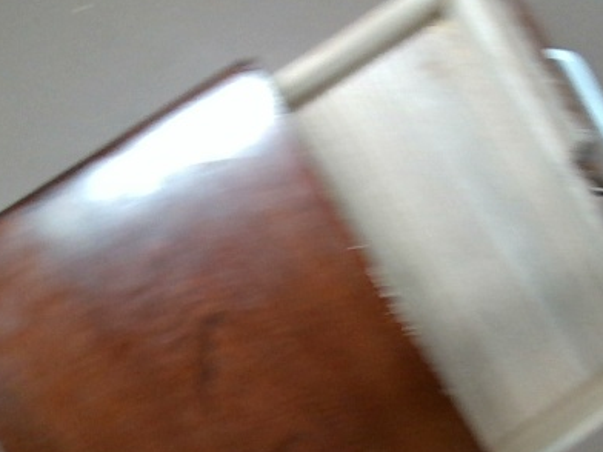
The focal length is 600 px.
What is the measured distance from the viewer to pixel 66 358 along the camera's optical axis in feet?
1.187

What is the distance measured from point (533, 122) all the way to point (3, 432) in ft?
1.318

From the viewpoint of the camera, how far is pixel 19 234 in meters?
0.359

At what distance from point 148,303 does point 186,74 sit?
271 millimetres

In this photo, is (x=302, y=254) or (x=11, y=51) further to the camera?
(x=11, y=51)

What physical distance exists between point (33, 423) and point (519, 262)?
35.0 centimetres

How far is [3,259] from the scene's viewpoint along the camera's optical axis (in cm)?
36.0

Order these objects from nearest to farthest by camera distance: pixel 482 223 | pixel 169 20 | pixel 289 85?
pixel 289 85 → pixel 482 223 → pixel 169 20

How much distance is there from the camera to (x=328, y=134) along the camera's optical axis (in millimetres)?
436

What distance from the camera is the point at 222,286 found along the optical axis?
0.357 m

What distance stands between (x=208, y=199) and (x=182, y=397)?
4.76 inches

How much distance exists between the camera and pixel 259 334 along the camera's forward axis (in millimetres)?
357

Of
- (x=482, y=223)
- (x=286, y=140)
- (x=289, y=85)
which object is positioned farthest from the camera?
(x=482, y=223)

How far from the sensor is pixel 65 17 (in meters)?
0.561

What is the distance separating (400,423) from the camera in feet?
1.174

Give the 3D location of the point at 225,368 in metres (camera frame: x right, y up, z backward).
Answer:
(-0.046, -0.086, -0.359)

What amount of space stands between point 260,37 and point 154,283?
0.942 feet

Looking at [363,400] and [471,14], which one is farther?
[471,14]

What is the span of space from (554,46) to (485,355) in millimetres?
297

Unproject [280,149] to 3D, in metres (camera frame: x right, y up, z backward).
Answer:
(-0.011, 0.043, -0.352)

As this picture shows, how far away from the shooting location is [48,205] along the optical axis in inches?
14.07

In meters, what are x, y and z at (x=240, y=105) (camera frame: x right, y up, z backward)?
(-0.034, 0.068, -0.351)

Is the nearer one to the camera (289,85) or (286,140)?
(286,140)
